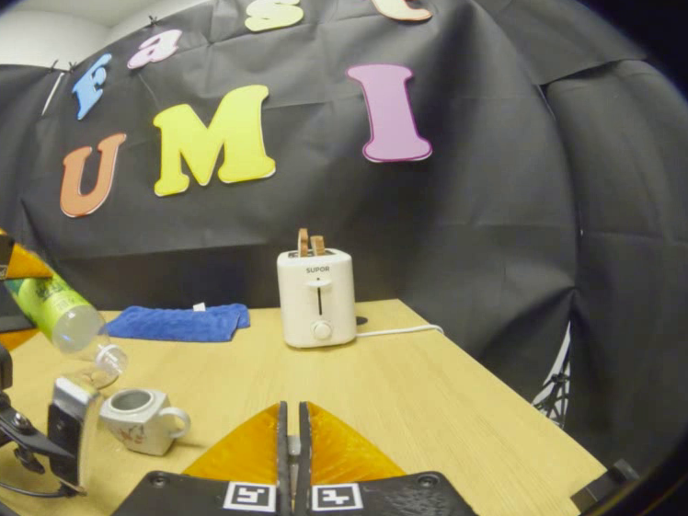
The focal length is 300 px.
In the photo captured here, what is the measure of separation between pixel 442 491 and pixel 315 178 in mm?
700

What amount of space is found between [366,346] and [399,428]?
0.793 feet

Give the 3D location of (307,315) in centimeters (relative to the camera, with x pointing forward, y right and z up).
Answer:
(47.7, -5.7, -10.5)

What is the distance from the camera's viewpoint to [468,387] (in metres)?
0.319

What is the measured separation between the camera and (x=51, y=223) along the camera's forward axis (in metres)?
0.731

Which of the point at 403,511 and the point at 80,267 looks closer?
the point at 403,511

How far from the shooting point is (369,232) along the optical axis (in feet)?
2.356

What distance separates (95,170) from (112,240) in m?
0.313

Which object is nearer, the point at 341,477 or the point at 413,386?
the point at 341,477

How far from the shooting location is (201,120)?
0.706 meters

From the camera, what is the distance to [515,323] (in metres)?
0.672

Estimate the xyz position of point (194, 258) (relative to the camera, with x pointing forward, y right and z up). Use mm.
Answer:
(725, -387, 9)

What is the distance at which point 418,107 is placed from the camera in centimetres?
64.1

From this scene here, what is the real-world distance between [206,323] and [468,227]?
0.653 metres

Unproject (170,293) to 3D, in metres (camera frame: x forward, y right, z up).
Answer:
(0.743, -0.482, -0.103)

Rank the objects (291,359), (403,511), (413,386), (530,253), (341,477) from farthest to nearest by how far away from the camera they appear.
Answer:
(530,253) > (291,359) > (413,386) > (341,477) > (403,511)

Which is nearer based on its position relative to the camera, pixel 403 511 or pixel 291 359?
pixel 403 511

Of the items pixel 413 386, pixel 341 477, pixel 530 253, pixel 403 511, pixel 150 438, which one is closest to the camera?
pixel 403 511

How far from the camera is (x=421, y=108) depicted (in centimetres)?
64.3

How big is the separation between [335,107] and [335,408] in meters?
0.714

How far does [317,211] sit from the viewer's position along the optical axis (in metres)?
0.706

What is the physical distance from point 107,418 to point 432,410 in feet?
1.056

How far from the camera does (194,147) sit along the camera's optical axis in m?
0.711
